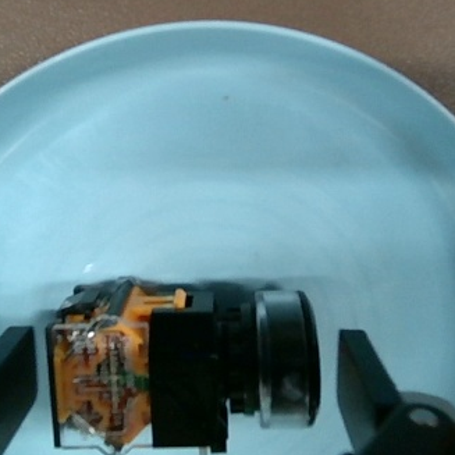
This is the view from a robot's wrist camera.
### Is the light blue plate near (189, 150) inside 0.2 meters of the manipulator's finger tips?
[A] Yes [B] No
[A] Yes

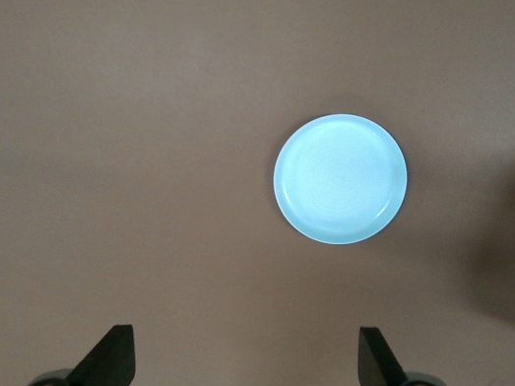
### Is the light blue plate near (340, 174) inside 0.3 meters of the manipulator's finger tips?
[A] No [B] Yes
[A] No

